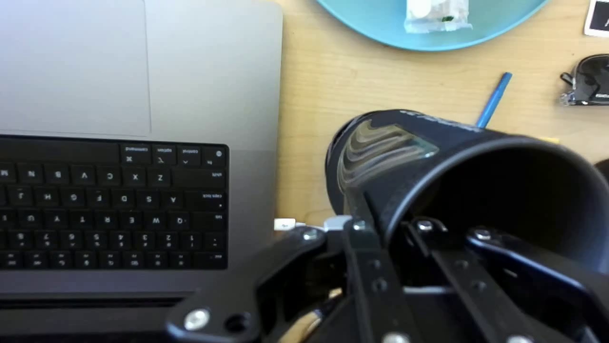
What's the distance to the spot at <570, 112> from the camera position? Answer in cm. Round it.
31 cm
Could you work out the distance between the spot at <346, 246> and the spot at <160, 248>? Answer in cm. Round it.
22 cm
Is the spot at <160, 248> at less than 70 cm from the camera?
yes
